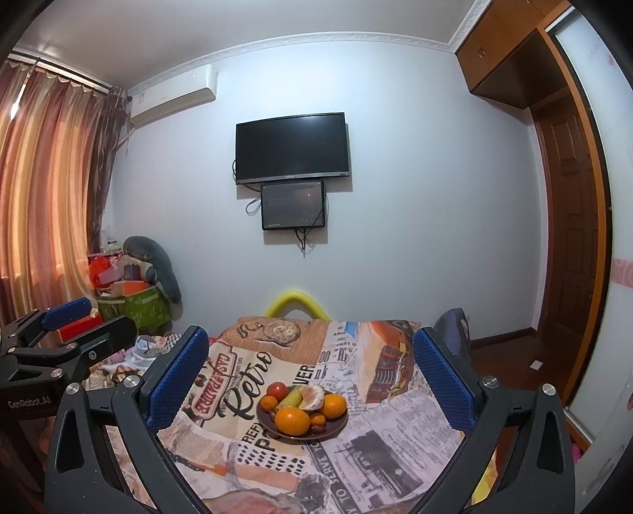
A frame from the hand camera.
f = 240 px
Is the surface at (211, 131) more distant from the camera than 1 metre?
Yes
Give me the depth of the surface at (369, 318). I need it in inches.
61.5 inches
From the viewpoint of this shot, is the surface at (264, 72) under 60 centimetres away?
No
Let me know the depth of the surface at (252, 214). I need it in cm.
154.6 centimetres
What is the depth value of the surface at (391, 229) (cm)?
146.7 centimetres
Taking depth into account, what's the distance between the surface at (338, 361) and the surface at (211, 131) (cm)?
168.6 centimetres
